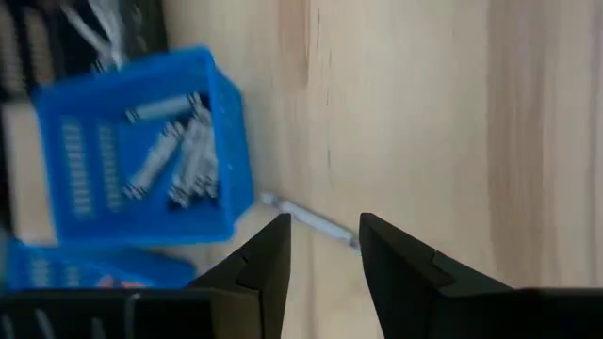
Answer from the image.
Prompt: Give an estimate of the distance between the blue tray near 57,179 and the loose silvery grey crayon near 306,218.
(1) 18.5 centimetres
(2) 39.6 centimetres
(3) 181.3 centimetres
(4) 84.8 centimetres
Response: 1

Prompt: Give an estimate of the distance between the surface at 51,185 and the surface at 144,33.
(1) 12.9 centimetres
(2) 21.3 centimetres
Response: 1

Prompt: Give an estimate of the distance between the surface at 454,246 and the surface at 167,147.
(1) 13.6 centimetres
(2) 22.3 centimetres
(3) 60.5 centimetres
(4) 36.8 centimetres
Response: 2

